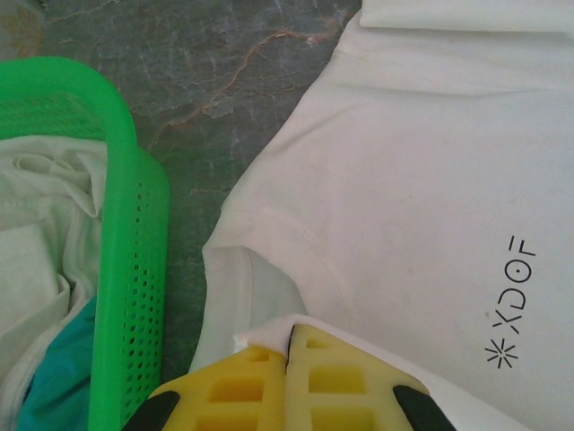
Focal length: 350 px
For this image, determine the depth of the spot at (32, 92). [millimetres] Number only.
211
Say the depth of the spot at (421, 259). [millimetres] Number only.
225
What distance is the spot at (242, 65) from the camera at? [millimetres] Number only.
273
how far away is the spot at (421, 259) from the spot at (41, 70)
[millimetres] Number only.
254
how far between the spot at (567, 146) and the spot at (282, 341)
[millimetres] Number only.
223
